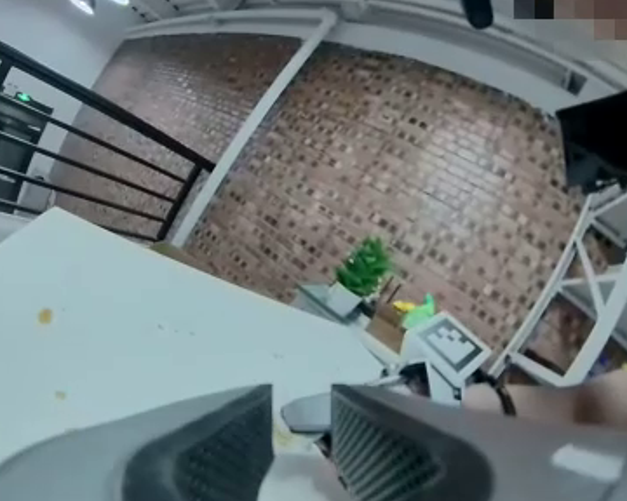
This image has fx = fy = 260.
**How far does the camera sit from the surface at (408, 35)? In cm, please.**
I'd estimate 159.8cm.

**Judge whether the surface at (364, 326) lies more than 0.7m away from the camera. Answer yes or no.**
yes

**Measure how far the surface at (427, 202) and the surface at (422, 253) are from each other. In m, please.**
roughly 0.288m

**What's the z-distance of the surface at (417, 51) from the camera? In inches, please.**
The surface at (417, 51) sits about 61.3in away.

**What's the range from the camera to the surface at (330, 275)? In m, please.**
1.545m or so.

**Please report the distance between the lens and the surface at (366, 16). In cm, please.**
Looks like 177.8cm.

